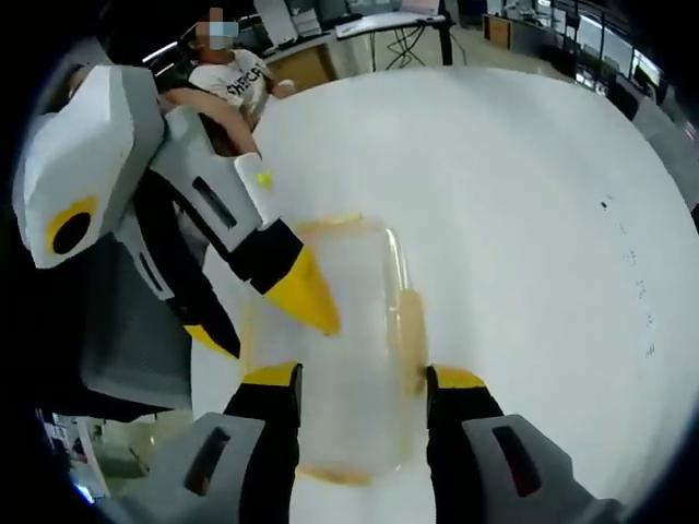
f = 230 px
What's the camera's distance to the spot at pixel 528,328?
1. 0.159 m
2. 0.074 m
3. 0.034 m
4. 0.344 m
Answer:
1.
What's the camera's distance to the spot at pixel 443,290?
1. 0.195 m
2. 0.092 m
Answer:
1.
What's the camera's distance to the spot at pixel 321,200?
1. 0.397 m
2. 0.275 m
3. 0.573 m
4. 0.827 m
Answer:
2.
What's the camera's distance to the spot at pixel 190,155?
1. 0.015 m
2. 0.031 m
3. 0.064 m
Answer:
3.
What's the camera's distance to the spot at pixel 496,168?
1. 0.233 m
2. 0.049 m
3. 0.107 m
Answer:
1.
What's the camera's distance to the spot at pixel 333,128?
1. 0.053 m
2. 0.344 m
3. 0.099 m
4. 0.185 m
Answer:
2.
